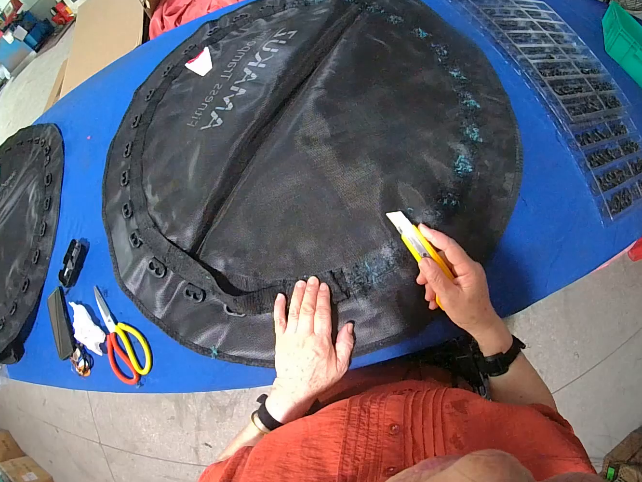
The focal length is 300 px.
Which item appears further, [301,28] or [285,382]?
[301,28]

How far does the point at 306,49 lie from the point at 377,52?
0.153m

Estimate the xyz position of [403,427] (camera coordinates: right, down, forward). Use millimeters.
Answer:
(85, 194, 254)

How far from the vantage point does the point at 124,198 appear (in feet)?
1.684

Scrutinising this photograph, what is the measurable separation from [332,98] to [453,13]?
18.26 inches

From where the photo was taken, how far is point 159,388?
417mm

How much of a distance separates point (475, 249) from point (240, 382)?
416mm

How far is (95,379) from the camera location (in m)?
0.419

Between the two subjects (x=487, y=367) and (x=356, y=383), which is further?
(x=356, y=383)

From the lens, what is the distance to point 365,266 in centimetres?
43.0

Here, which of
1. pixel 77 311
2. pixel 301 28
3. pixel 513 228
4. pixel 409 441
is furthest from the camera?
pixel 301 28

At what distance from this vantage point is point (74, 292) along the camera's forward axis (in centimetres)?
47.5

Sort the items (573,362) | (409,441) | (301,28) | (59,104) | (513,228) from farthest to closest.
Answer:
(573,362)
(59,104)
(301,28)
(513,228)
(409,441)

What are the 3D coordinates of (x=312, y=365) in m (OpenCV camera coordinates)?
(-0.011, 0.163, 0.364)

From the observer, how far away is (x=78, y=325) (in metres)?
0.449

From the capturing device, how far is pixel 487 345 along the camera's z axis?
1.110 ft

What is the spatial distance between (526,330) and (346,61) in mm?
1203

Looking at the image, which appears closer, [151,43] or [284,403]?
[284,403]

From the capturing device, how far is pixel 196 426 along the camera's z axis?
41.67 inches

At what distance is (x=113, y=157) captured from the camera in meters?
0.555

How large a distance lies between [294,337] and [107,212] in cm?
48.2

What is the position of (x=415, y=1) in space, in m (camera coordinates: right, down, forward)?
(0.260, -0.637, 0.573)

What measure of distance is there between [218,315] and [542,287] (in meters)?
0.530
